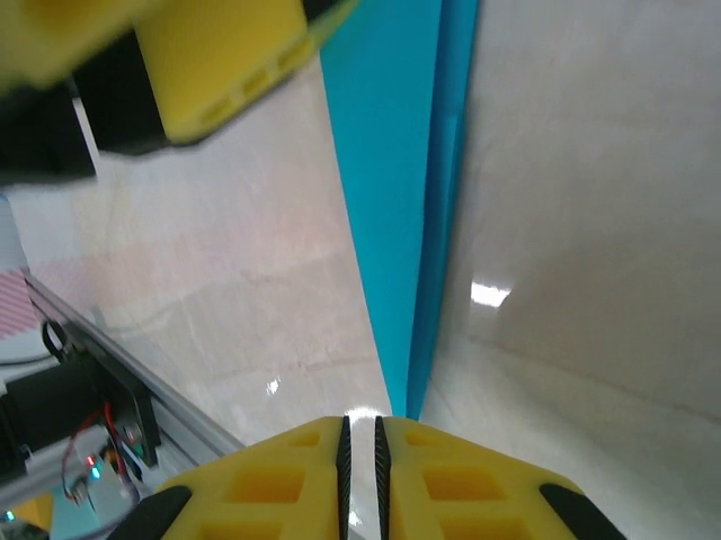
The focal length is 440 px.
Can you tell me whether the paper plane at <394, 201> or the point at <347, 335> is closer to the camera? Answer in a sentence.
From the camera's viewpoint, the closer of the paper plane at <394, 201> and the point at <347, 335> is the paper plane at <394, 201>.

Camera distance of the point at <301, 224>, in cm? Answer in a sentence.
The point at <301, 224> lies at roughly 13.9 cm from the camera.

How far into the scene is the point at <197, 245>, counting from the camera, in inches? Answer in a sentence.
From the lens, the point at <197, 245> is about 7.6 in away.

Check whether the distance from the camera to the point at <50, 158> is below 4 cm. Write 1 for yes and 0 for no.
0

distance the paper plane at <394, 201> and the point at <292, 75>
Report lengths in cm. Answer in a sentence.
The real-world distance between the paper plane at <394, 201> and the point at <292, 75> is approximately 5.0 cm.

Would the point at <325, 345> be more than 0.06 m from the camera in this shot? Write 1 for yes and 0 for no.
1

